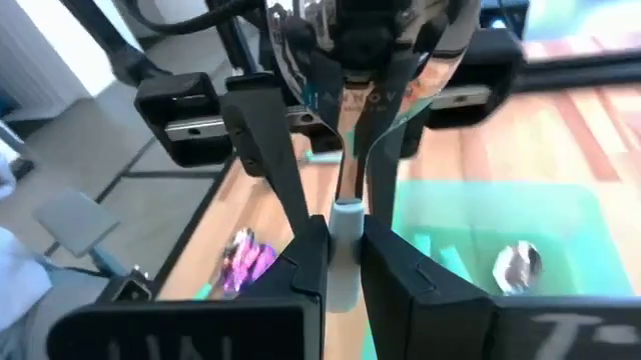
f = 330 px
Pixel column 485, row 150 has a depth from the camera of 45.9 cm.
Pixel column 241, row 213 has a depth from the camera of 48.3 cm.
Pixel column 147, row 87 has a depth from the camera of 15.4 cm.
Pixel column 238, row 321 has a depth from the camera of 3.4 cm.
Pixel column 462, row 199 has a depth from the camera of 37.2 cm.
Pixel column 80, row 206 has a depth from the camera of 70.7 cm.
